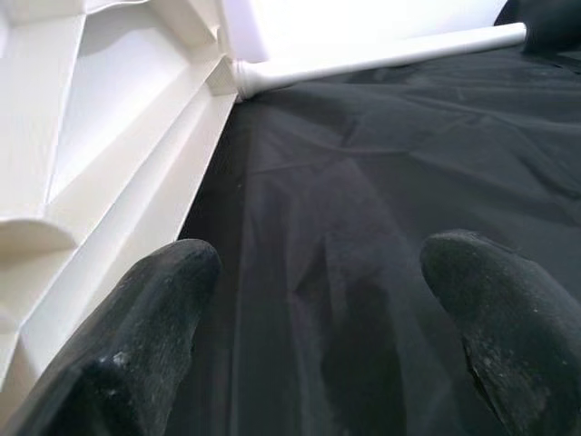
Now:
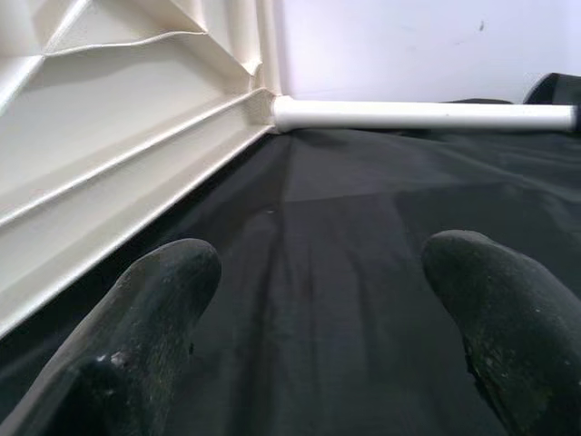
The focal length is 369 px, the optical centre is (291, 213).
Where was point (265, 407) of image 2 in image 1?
[216, 357]
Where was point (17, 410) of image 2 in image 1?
on the gripper
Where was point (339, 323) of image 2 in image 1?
[290, 274]
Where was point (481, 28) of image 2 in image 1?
out of view
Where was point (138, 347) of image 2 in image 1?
on the gripper
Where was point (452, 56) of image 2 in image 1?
out of view
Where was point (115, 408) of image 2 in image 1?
on the gripper
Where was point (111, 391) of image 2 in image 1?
on the gripper
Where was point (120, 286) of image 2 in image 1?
on the gripper
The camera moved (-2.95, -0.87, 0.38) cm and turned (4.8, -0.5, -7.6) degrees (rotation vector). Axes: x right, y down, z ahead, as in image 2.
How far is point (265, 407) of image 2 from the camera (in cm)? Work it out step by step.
Match in image 1: (216, 357)
Lens distortion: small
Corrected for the turn = (216, 357) rotated by (-4.8, 0.5, 7.6) degrees = (196, 382)
Disparity in x = 196 - 265 = -69 px
Pixels from centre = 196 - 291 = -95 px
Depth = (focal length * move right - pixels from centre * move ahead) / disparity = (369 * (-2.95) - (-95) * 0.38) / (-69) = (-1088.55 - (-36.1)) / (-69) = -1052.45 / (-69) = 15.3 cm
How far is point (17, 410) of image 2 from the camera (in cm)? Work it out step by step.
Match in image 1: it moves with the camera, so can't triangulate
Estimated depth ~ 5.2 cm
